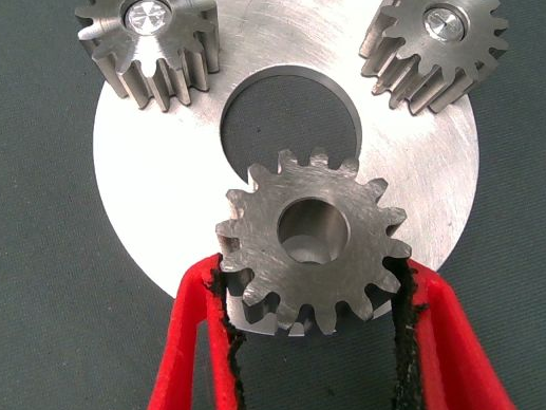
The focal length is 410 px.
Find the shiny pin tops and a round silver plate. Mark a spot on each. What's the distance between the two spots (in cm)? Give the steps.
Shiny pin tops: pixel (147, 17), depth ≈ 13.7 cm
Round silver plate: pixel (166, 188), depth ≈ 14.9 cm
Offset across the image ≈ 5.8 cm
Depth offset = 14.9 - 13.7 = 1.2 cm
Total distance = √(offset across the image² + depth offset²) = √(5.8² + 1.2²) = 5.9 cm
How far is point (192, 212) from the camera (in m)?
0.15
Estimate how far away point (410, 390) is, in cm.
7.2
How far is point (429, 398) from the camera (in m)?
0.07
